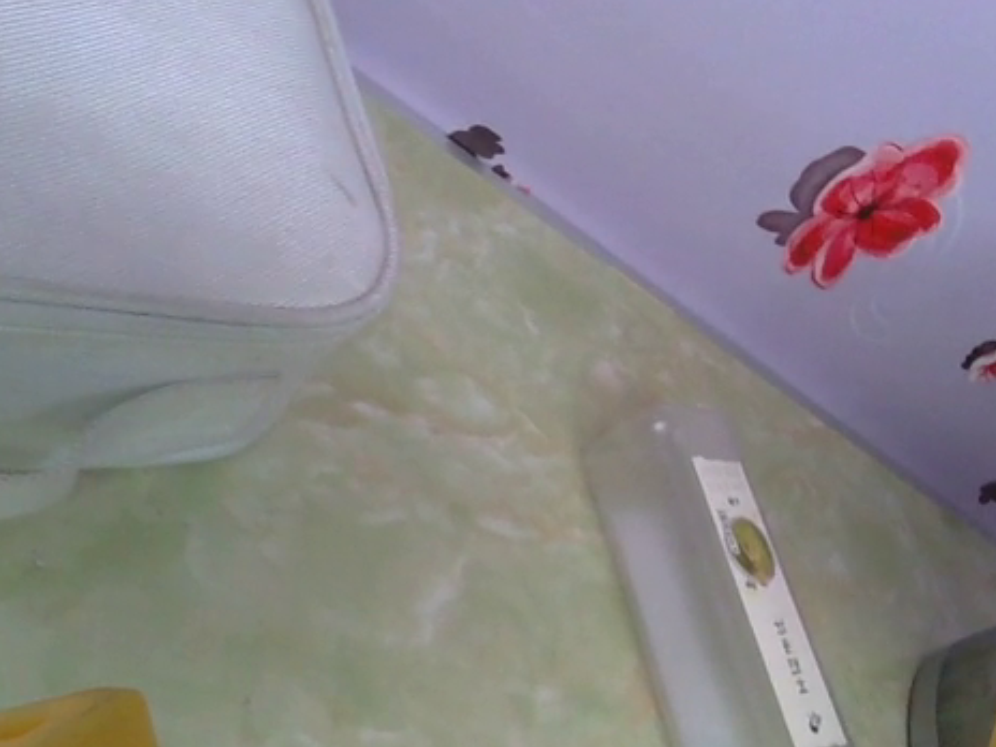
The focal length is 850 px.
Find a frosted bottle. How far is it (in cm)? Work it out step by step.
Pixel: (722, 647)
Edge pixels: (652, 693), (809, 640)
Size in the image = sqrt((809 - 652)**2 + (693 - 640)**2) = 166 px
Physical size ~ 6.7 cm
Depth = focal length * physical size / size in the image = 850 * 6.7 / 166 = 34.3 cm
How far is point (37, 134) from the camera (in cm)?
19.6
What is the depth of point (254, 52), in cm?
25.6
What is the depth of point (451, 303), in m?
0.398
